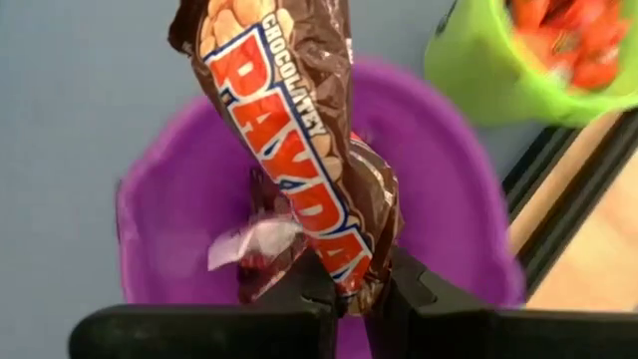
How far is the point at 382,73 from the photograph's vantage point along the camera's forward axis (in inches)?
5.80

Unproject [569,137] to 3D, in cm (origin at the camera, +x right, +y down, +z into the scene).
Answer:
(23.7, -4.2, 30.5)

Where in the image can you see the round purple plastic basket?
(179, 219)

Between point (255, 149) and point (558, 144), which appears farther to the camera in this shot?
point (558, 144)

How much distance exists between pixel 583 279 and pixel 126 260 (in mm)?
377

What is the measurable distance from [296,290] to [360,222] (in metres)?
0.019

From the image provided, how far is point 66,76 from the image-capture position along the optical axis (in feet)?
0.813

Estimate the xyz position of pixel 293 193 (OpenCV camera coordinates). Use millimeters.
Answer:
(-6, 3, 65)

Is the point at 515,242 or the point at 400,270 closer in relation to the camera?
the point at 400,270

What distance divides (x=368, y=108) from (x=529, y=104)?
119mm

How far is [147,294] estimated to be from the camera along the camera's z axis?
0.129 meters

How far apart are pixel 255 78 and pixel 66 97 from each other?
26.9 cm

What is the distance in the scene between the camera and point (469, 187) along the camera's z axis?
159 mm

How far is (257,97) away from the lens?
0.057 metres

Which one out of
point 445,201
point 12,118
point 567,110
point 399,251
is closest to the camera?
point 399,251

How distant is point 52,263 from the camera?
0.236m

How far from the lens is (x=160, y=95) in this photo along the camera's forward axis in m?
0.259

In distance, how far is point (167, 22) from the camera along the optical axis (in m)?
0.263
